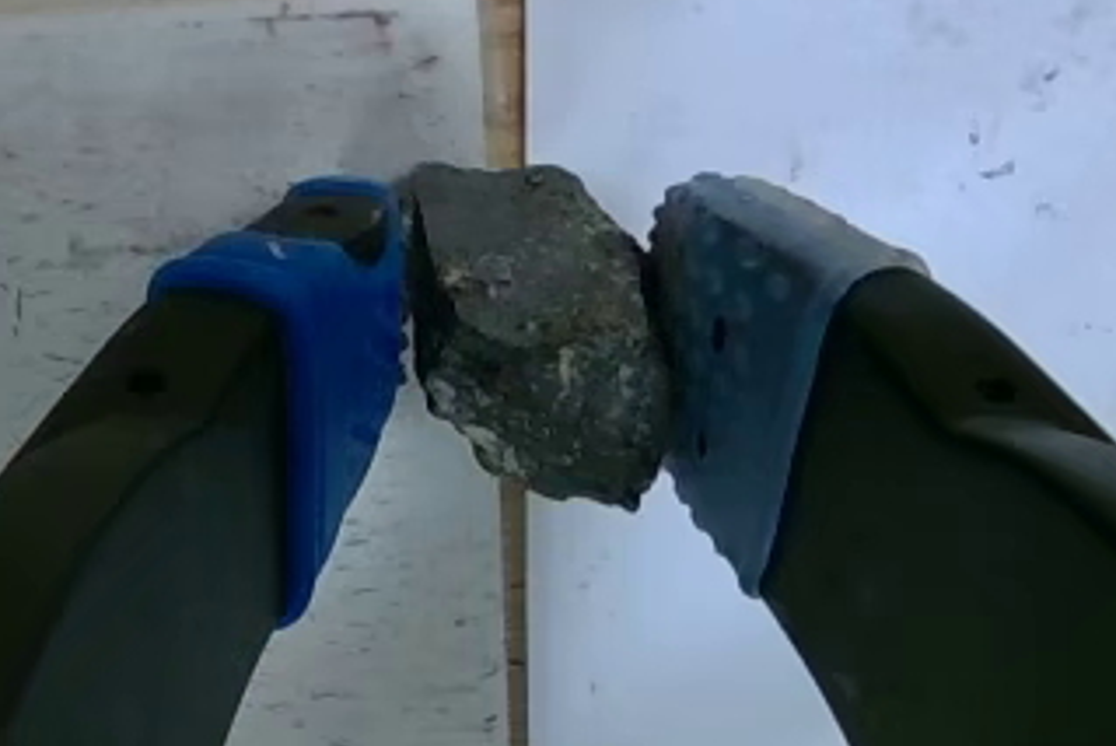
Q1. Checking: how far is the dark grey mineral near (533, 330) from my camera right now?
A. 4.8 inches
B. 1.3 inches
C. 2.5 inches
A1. A

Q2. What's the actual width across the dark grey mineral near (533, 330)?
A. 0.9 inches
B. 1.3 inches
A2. A

